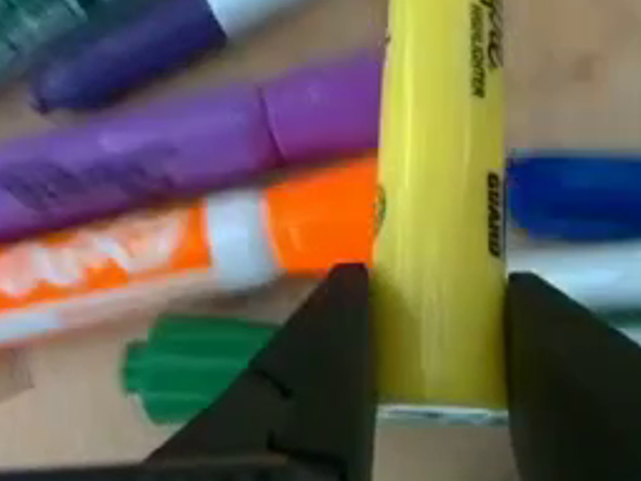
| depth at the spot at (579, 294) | 134 millimetres. |
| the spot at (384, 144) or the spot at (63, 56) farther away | The spot at (63, 56). |
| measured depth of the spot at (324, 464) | 63 millimetres. |
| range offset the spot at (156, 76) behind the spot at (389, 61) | 41 millimetres. |
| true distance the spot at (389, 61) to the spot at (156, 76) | 58 millimetres. |
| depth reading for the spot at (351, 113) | 140 millimetres. |
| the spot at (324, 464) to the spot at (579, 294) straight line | 83 millimetres. |
